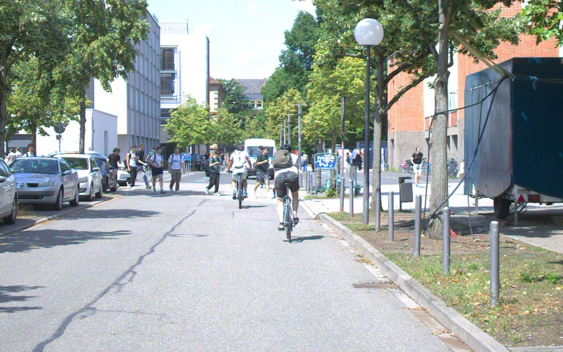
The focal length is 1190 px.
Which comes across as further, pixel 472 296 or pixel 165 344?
pixel 472 296

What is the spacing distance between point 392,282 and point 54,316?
4686 mm

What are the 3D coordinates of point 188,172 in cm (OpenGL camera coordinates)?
(-359, 11, -4557)

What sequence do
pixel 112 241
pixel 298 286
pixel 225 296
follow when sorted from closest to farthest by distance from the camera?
pixel 225 296 → pixel 298 286 → pixel 112 241

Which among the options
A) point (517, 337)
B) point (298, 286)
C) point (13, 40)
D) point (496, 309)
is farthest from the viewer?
point (13, 40)

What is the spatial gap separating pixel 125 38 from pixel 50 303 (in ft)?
96.7

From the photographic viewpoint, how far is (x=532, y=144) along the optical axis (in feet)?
69.4

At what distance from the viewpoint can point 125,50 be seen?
40899mm

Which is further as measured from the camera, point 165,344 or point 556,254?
point 556,254

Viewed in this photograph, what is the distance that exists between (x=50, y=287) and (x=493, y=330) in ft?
19.0

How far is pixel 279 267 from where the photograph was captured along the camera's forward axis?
16071 millimetres

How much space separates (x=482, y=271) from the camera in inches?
548

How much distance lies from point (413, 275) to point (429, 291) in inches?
62.4

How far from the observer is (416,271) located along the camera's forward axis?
14334 mm

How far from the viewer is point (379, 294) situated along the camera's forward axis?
42.7ft

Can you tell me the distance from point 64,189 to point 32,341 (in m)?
21.1

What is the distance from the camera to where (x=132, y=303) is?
1204 centimetres

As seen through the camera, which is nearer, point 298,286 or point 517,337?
point 517,337

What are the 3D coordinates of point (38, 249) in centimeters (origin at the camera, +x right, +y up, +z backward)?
(-391, -117, -1903)

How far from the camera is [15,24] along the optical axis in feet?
86.5

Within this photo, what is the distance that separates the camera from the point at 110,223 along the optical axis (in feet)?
85.0

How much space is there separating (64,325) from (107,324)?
0.37m

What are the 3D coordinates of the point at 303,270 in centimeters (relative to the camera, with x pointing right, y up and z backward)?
(29, -124, -1557)
